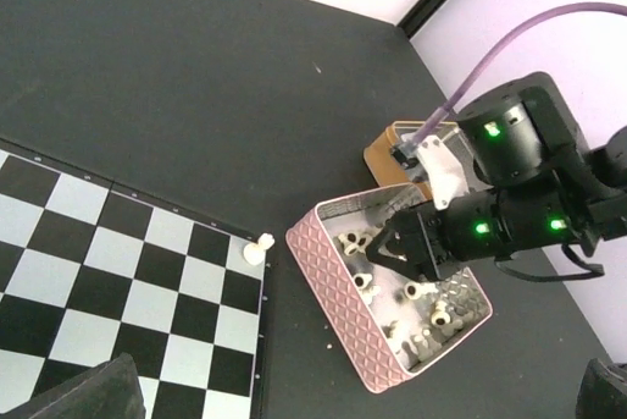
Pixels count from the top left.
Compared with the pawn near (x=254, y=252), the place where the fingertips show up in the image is lower.
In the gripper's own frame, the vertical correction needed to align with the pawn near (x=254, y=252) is 4.6 inches down.
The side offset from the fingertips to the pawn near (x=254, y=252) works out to 3.5 inches left.
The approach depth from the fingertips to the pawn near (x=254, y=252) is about 10.4 inches.
